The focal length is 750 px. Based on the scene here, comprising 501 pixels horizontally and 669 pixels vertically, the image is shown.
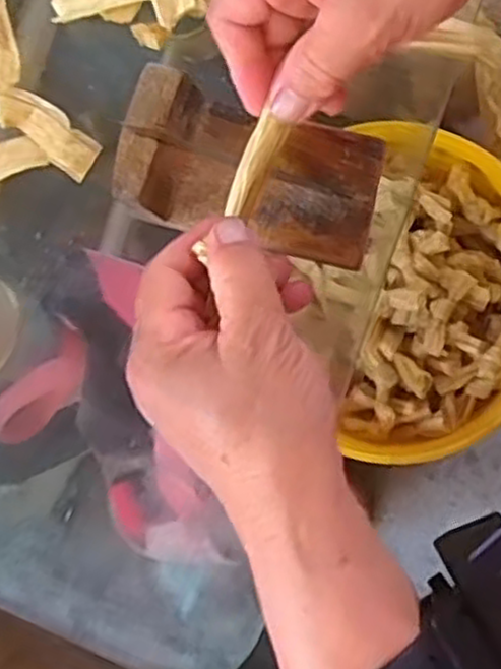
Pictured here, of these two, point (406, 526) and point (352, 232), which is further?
point (406, 526)

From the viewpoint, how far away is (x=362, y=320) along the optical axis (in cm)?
58.6

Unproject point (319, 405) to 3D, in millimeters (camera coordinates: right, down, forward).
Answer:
(25, 24, 276)

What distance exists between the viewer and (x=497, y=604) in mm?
280

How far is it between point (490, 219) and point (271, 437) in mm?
405

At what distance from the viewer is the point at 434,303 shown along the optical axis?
57.4 cm

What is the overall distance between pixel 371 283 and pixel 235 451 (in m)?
0.328

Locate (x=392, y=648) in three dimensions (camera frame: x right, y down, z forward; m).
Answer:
(0.048, 0.101, 0.262)

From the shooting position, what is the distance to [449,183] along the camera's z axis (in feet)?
1.933

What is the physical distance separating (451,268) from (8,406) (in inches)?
13.88

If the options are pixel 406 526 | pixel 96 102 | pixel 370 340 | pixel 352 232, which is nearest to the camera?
pixel 352 232

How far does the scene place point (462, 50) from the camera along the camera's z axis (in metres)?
0.334

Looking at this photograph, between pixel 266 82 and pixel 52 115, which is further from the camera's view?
pixel 52 115

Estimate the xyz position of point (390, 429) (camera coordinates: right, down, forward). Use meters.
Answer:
(0.109, 0.072, 0.593)

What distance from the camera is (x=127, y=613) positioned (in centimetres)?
36.7

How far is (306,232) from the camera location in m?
0.337

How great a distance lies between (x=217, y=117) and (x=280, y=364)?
0.139m

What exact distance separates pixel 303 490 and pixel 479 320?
0.373 meters

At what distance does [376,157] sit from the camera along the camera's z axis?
33.3cm

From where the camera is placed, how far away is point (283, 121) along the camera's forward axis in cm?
29.2

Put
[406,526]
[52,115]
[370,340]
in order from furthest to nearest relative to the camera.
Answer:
[406,526]
[370,340]
[52,115]

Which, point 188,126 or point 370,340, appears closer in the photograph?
point 188,126

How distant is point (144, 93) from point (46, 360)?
1.069 ft
